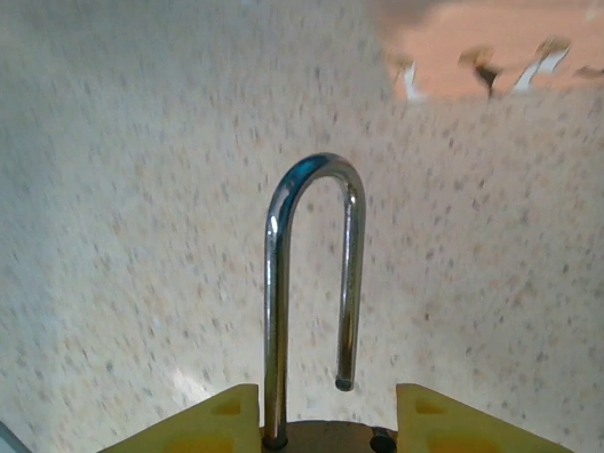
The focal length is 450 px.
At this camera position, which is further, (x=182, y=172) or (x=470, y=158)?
(x=182, y=172)

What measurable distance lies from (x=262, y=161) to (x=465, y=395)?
14.9 cm

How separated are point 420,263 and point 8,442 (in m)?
0.243

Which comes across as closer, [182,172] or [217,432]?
[217,432]

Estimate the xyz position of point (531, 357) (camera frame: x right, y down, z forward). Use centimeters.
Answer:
(9.3, 5.3, 17.5)

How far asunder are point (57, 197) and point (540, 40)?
0.271 meters

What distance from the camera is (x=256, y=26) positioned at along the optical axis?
26.2cm

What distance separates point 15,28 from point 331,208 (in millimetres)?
281

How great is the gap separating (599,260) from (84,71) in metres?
0.313

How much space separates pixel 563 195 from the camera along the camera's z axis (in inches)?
7.31

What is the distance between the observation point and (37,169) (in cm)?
29.3

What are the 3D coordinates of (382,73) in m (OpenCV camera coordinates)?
(0.041, -0.077, 0.228)

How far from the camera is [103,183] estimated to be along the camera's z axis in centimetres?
27.2

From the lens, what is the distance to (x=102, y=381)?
23.9 centimetres

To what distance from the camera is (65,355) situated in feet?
0.824

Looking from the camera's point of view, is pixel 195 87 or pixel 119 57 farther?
pixel 119 57

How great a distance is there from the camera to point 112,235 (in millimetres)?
260

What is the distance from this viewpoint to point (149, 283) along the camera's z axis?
9.62 inches

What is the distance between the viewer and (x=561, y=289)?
0.177 m

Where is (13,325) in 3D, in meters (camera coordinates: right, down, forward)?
(-0.171, 0.059, 0.269)

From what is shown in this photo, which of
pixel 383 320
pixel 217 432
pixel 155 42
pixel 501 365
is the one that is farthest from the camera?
pixel 155 42

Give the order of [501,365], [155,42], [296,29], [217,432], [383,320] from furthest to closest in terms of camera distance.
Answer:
[155,42]
[296,29]
[383,320]
[501,365]
[217,432]

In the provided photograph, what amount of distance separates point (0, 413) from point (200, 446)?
250mm
